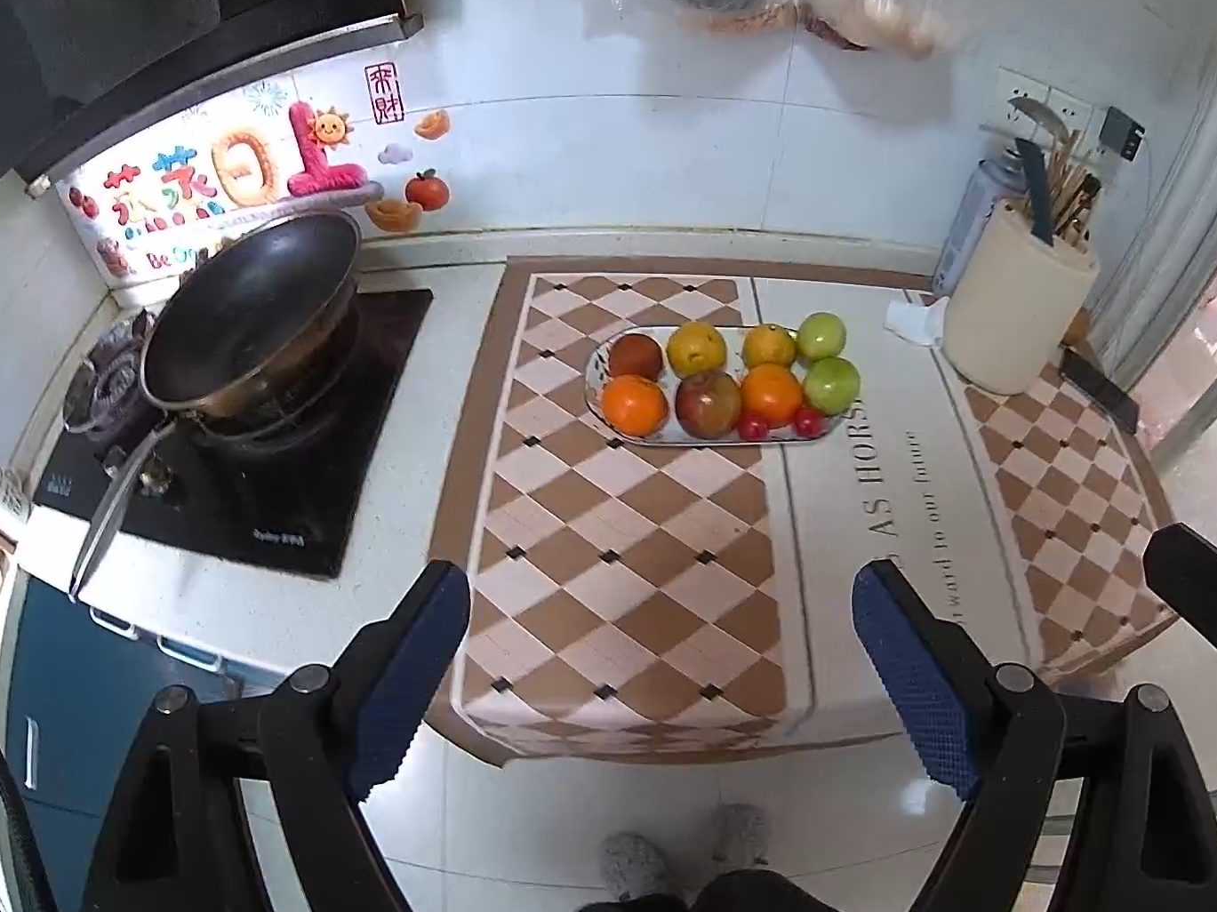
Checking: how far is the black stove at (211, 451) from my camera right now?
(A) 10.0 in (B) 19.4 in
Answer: B
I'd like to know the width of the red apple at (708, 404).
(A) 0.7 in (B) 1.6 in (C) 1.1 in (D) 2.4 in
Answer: D
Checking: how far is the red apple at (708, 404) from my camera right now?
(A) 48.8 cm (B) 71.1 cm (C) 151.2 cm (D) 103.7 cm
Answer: A
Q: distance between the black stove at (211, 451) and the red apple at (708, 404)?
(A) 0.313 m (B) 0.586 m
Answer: B
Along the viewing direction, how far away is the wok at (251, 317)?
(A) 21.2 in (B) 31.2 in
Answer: A
